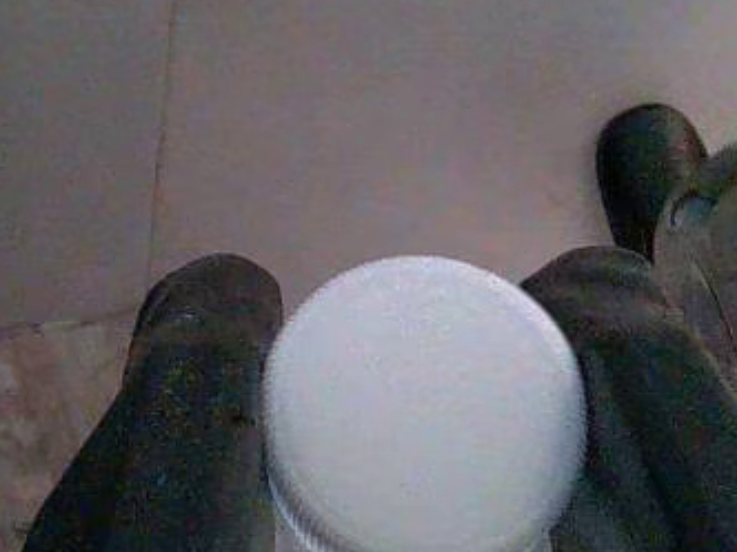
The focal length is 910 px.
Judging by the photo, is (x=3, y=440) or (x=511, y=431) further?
(x=3, y=440)

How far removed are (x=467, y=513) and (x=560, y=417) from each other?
0.011 meters

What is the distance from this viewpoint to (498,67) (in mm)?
645

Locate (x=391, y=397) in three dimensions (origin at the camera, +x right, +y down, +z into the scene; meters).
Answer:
(0.002, 0.010, 0.078)

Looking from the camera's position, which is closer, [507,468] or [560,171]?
[507,468]

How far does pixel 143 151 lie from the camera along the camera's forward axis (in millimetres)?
711

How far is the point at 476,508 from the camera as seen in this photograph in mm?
75

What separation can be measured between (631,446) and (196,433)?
0.111 ft

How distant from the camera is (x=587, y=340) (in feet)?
0.267

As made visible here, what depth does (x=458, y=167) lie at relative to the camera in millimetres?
663

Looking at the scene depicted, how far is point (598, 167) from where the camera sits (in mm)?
644

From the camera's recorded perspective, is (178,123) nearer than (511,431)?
No

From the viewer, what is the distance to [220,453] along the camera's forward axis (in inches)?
2.72

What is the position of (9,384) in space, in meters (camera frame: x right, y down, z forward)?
(-0.313, 0.095, 0.780)

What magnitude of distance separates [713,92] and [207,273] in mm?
598

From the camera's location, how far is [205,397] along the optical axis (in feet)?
0.241

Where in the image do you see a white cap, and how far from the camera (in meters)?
[422,426], 0.077 meters
